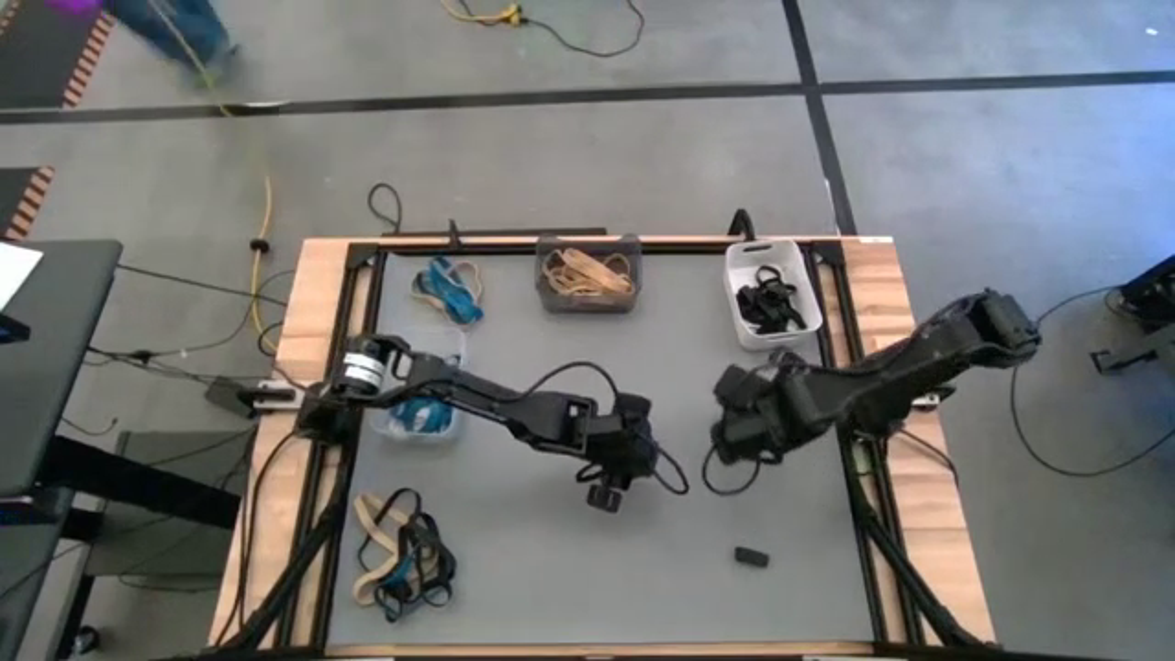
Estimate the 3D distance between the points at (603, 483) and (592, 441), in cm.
13.5
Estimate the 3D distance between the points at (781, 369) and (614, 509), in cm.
32.6
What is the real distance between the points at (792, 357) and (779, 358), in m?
0.019
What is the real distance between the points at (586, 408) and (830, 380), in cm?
31.9
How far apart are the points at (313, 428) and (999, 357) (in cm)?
93.5
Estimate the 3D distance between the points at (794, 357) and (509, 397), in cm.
42.3
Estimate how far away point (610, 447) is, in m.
0.791
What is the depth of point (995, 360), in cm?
66.9
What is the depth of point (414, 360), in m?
0.709
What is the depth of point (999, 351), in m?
0.655
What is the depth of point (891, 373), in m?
0.675
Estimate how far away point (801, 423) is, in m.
0.697
